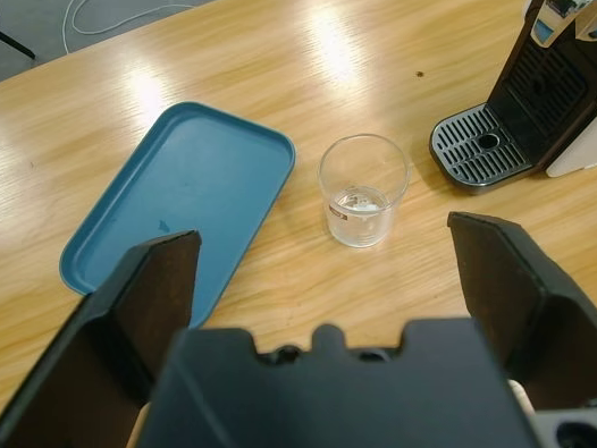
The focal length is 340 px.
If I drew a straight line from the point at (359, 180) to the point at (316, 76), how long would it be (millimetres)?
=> roughly 153 millimetres
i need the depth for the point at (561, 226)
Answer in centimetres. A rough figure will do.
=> roughly 31 centimetres
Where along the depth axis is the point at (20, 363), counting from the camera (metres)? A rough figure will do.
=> roughly 0.32 metres
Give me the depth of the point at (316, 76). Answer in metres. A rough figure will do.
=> roughly 0.42 metres
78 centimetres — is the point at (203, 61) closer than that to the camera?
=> yes
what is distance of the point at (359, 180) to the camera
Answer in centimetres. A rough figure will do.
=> roughly 35 centimetres
